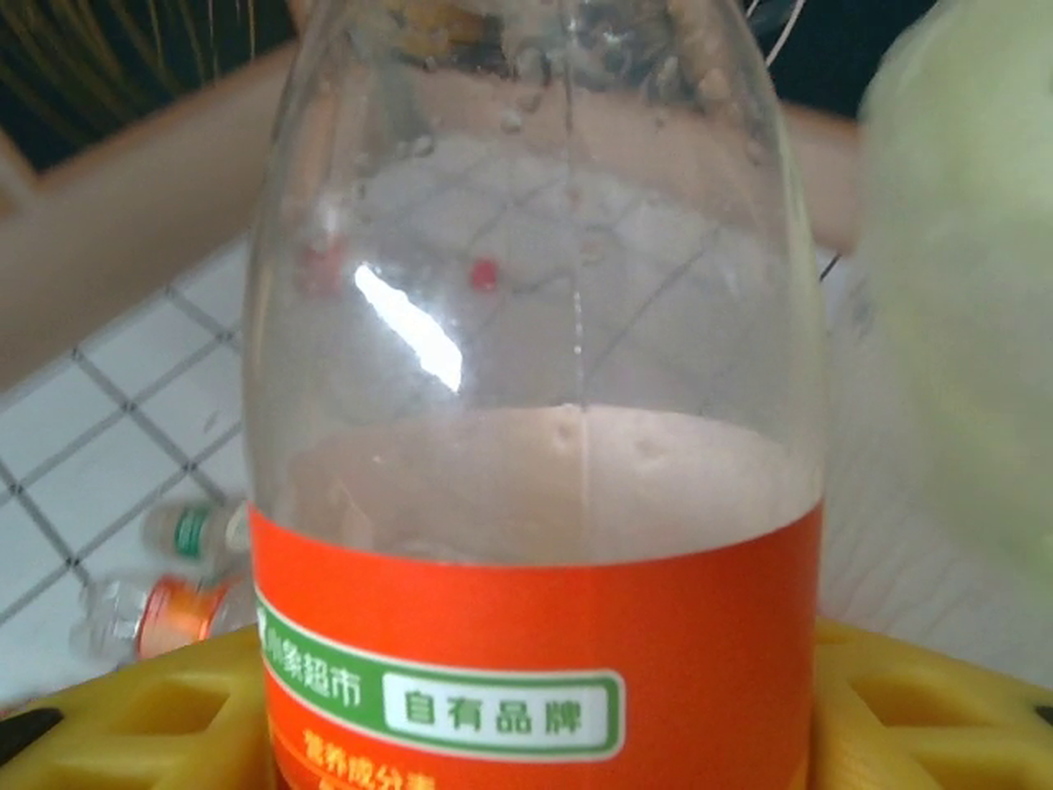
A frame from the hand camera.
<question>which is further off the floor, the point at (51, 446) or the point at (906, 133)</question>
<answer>the point at (906, 133)</answer>
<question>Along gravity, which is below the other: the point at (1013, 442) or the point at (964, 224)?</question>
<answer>the point at (1013, 442)</answer>
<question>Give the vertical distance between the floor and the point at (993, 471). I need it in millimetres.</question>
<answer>238 mm</answer>
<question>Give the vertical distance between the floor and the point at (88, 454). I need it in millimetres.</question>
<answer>0 mm</answer>
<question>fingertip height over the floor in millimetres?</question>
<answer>311 mm</answer>
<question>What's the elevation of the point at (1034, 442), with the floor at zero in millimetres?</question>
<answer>255 mm</answer>
